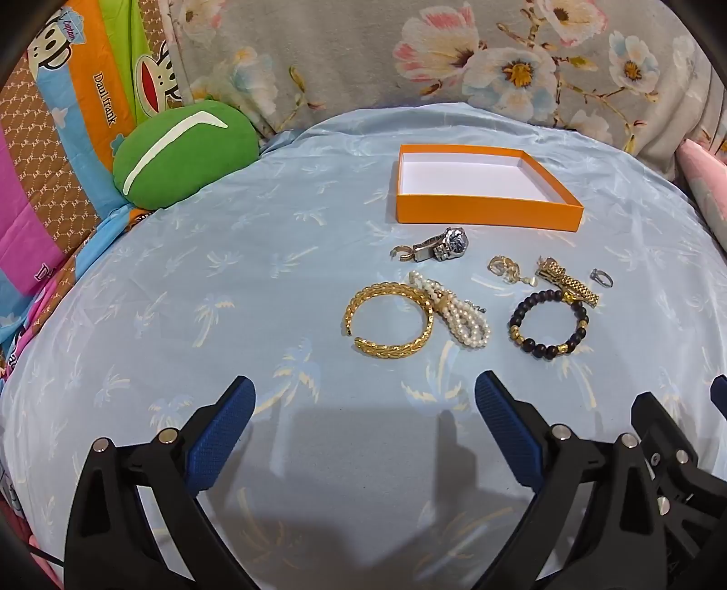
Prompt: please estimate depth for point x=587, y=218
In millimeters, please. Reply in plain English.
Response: Maybe 254 millimetres.

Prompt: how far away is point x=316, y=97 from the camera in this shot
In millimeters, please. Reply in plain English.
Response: The depth is 505 millimetres.

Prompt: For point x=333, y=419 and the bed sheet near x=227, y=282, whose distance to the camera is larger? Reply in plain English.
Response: The bed sheet near x=227, y=282 is farther.

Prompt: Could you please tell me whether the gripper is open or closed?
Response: It is open.

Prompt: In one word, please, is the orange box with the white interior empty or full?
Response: Empty

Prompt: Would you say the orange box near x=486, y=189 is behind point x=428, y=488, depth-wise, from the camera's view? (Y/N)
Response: Y

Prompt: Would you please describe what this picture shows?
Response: A black gripper with blue pads is held over a light blue patterned sheet on which several pieces of jewellery and an orange tray-like box with a white interior are laid out, with a green cushion and floral fabric behind.

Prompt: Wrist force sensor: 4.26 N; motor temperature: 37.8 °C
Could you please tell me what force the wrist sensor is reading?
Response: The wrist force sensor is reading 4.26 N.

